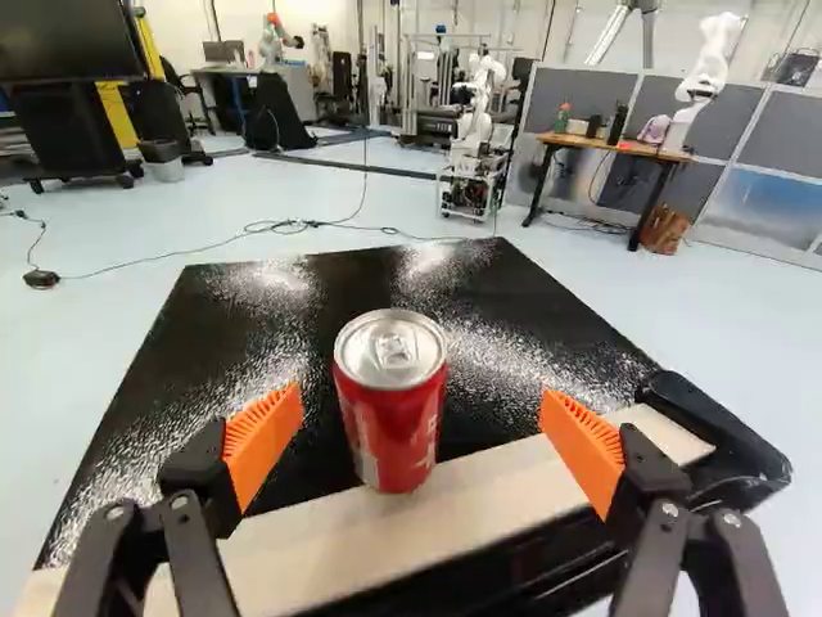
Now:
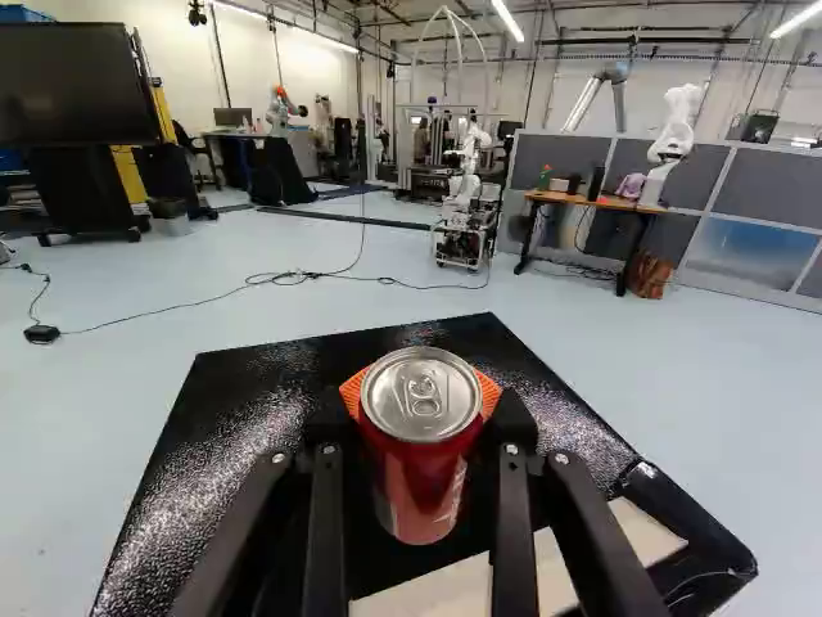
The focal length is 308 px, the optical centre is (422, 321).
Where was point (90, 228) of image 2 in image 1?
[81, 173]
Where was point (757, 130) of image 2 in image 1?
[795, 71]
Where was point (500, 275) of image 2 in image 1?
[507, 227]
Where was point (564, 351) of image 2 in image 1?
hidden
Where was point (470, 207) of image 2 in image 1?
[479, 152]
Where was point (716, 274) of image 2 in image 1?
[734, 230]
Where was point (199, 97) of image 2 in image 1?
[187, 27]
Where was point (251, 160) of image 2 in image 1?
[244, 100]
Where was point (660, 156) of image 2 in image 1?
[690, 94]
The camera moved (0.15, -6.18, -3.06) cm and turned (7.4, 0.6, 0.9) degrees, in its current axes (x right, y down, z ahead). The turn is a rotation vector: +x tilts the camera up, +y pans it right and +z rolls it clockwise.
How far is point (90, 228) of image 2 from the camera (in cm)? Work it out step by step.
Match in image 1: (81, 173)
Lens distortion: too large to triangulate
Depth by eye ≈ 312.1 cm
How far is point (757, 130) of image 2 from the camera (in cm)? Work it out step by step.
Match in image 1: (795, 71)
Lens distortion: too large to triangulate
Depth by eye ≈ 233.3 cm
